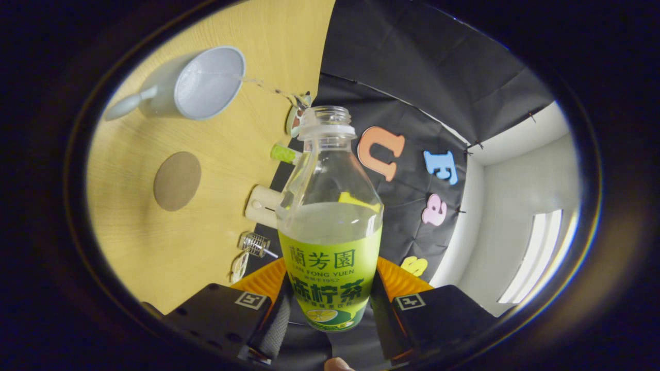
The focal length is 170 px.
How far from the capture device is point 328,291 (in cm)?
8.0

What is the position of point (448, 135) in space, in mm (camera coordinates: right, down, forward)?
(945, -506, 1070)

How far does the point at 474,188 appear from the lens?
1.207 m

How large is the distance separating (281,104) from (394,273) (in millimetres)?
655

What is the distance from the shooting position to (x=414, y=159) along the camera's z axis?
975 millimetres

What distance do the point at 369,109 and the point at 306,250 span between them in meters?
1.026

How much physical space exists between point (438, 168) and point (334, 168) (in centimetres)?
120.8

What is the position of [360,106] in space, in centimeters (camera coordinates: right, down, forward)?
(15.6, -56.5, 87.6)

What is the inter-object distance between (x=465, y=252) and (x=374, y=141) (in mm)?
1597

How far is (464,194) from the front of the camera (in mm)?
1124

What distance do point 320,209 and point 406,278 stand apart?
8.0cm

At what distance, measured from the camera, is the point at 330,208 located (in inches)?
3.14

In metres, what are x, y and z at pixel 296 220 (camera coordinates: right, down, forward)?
(-0.019, 0.018, 0.080)

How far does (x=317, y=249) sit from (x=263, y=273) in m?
0.060

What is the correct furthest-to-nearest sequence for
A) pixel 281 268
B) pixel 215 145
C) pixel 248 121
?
1. pixel 248 121
2. pixel 215 145
3. pixel 281 268

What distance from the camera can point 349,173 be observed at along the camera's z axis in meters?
0.089

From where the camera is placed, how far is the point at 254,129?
446 mm

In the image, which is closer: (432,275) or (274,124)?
(274,124)

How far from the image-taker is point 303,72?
0.519m

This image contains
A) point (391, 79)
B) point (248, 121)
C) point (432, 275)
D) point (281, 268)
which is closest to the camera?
point (281, 268)

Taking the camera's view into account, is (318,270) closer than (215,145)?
Yes

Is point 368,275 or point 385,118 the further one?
point 385,118

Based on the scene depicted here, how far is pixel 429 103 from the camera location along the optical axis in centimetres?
88.8
